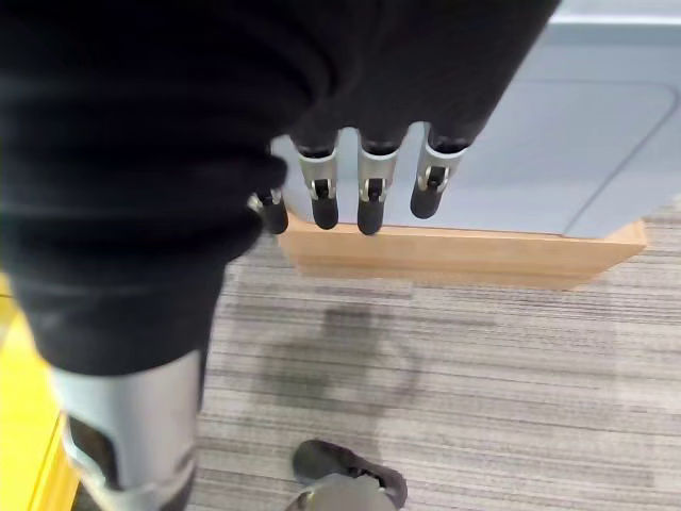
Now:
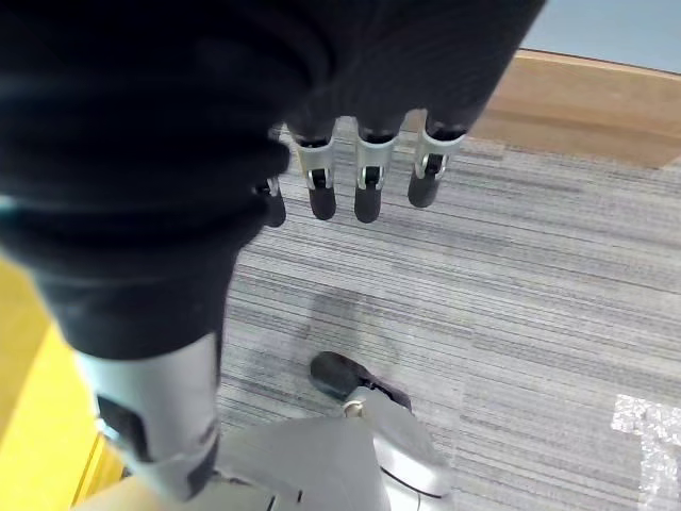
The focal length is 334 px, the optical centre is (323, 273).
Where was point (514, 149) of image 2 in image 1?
[422, 285]
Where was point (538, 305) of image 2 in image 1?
[473, 467]
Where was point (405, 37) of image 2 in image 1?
on the gripper
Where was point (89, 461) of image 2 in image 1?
out of view
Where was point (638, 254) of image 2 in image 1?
[565, 390]
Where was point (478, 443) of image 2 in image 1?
out of view
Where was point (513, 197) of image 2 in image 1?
[429, 338]
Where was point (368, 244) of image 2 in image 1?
[291, 411]
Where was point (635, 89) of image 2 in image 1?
[514, 247]
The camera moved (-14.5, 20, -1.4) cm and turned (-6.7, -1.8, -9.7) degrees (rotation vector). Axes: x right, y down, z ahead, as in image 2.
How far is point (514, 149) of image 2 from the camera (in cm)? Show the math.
Match in image 1: (422, 285)
Lens distortion: small
Without the rotation = (422, 285) rotated by (6.7, 1.8, 9.7) degrees = (433, 264)
Parallax in y = 264 − 149 = 115 px
Pixels from centre = 264 − 273 = -9 px
Depth = (focal length × move down − pixels from centre × move ahead) / parallax = (334 × 20 − (-9) × (-1.4)) / 115 = (6680 − 12.6) / 115 = 6667.4 / 115 = 58.0 cm
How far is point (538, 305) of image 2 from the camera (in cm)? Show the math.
Match in image 1: (473, 467)
Lens distortion: small
Without the rotation = (473, 467) rotated by (6.7, 1.8, 9.7) degrees = (446, 442)
Parallax in y = 442 − 305 = 137 px
Pixels from centre = 442 − 273 = 169 px
Depth = (focal length × move down − pixels from centre × move ahead) / parallax = (334 × 20 − 169 × (-1.4)) / 137 = (6680 − (-236.6)) / 137 = 6916.6 / 137 = 50.5 cm
